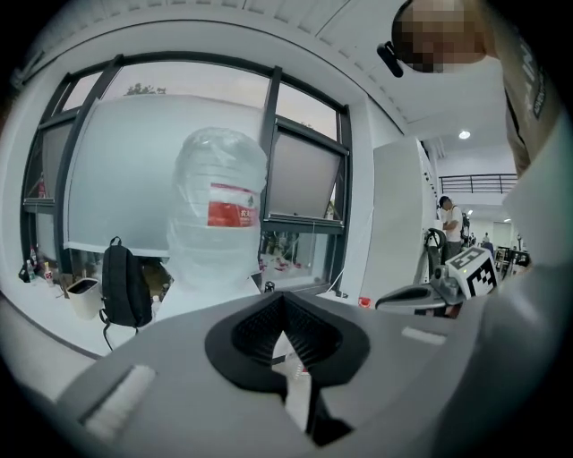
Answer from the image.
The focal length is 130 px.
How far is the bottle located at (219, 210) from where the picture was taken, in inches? 11.2 in from the camera.
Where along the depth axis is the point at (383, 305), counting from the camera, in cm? Close to 15.8 cm.
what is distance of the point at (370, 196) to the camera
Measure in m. Its depth is about 1.105 m.
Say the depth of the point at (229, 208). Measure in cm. Close to 29.8 cm.
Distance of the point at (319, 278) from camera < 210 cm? Yep
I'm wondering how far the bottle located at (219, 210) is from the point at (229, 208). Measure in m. My estimate is 0.023 m.
